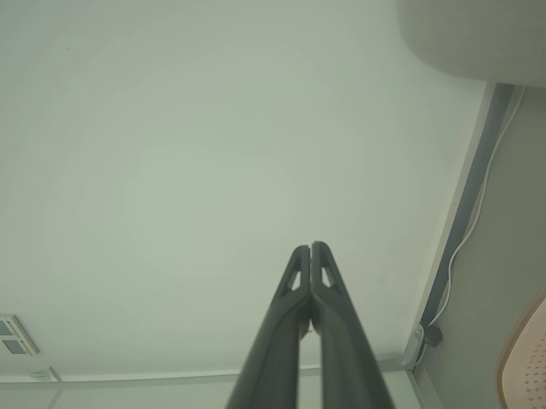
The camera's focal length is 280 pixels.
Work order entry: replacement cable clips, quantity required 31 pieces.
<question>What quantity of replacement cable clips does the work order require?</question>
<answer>The work order requires 31 pieces.</answer>
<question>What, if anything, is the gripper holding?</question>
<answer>The gripper is not holding anything.</answer>
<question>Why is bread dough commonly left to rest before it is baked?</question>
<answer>Bread dough is left to rest so that the yeast can produce gas and make it rise.</answer>
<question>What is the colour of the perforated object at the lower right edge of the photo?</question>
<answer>Pale peach</answer>
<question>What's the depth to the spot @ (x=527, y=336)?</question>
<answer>0.36 meters</answer>
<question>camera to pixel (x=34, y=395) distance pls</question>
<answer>0.97 meters</answer>
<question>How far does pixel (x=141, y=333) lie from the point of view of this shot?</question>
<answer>0.89 meters</answer>
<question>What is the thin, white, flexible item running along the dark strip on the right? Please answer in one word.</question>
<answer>Cable</answer>
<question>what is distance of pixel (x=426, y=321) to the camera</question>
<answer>0.88 meters</answer>
